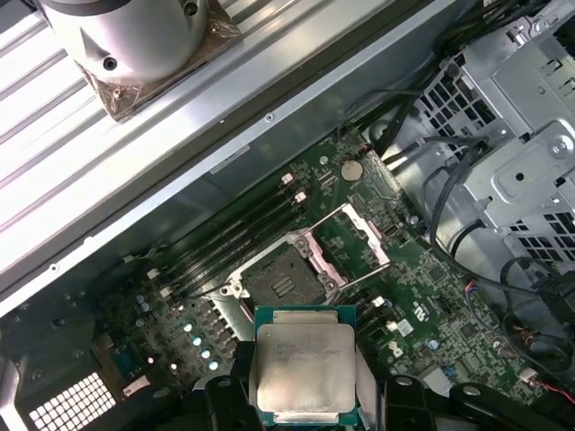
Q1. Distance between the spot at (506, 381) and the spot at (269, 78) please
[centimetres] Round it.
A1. Approximately 37 cm

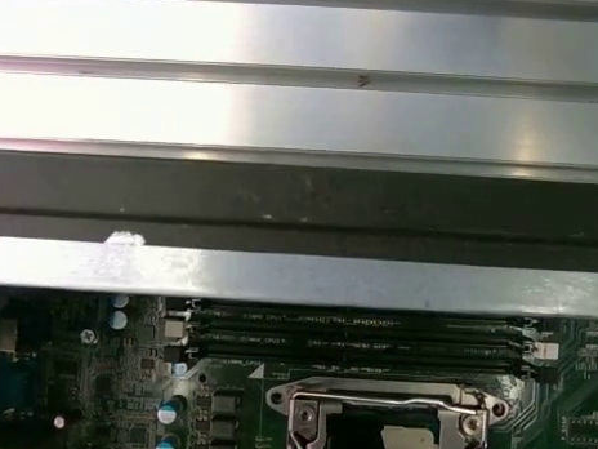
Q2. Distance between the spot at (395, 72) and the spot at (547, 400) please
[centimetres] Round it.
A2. Approximately 16 cm

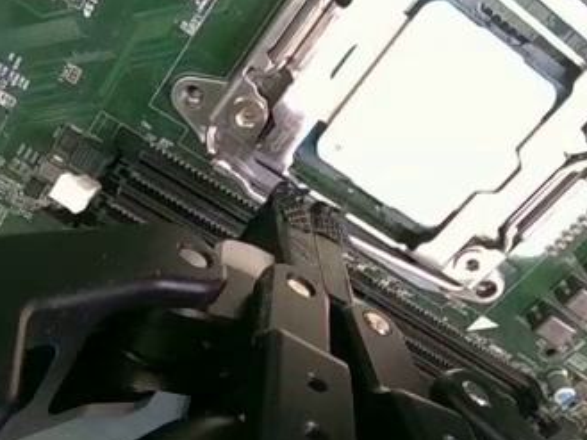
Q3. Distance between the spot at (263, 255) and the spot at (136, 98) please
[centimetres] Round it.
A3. Approximately 6 cm

